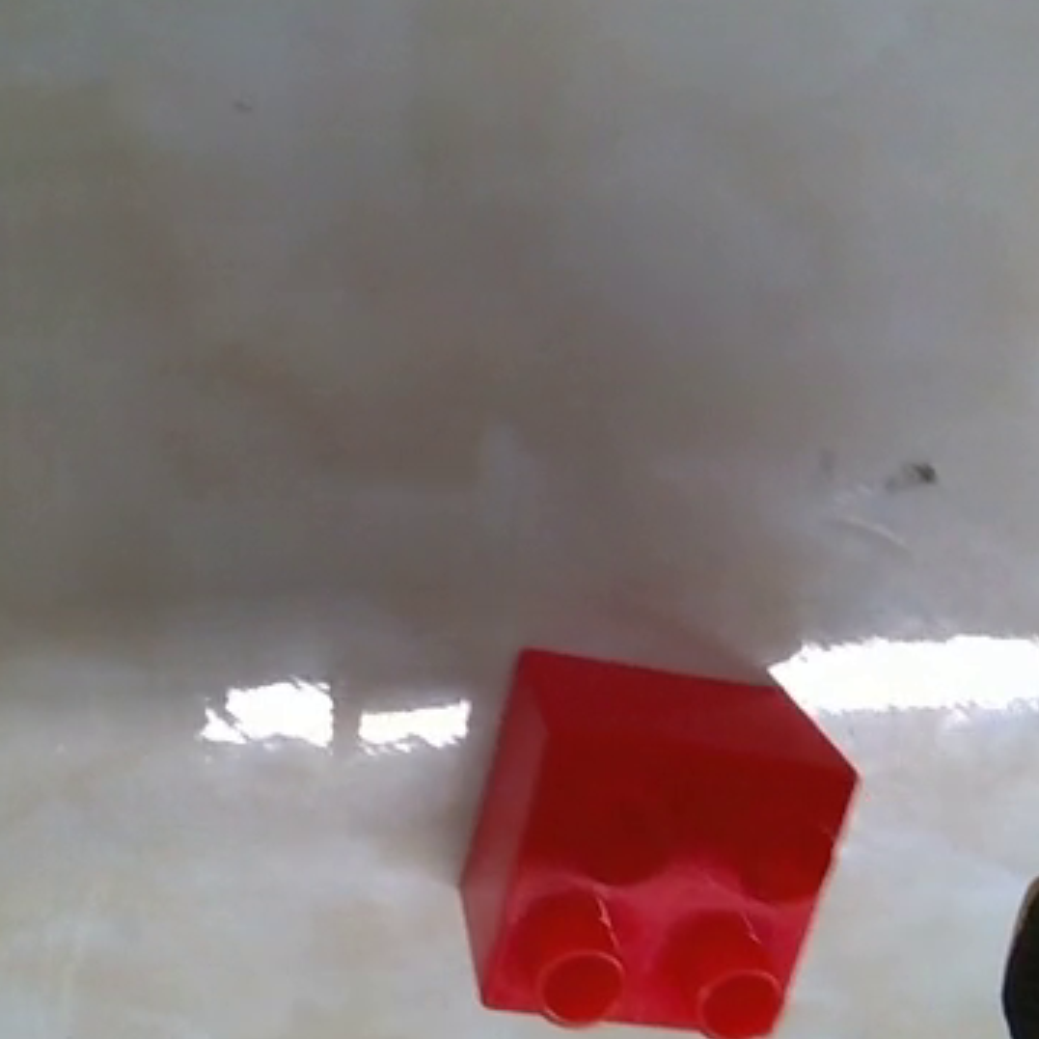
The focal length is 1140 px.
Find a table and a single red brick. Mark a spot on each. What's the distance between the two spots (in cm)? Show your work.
Table: pixel (415, 241), depth ≈ 11.0 cm
Single red brick: pixel (661, 855), depth ≈ 10.8 cm
Offset across the image ≈ 6.3 cm
Depth offset = 11.0 - 10.8 = 0.2 cm
Distance = √(offset across the image² + depth offset²) = √(6.3² + 0.2²) = 6.3 cm
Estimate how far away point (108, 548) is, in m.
0.116
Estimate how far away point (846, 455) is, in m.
0.120
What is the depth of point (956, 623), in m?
0.127
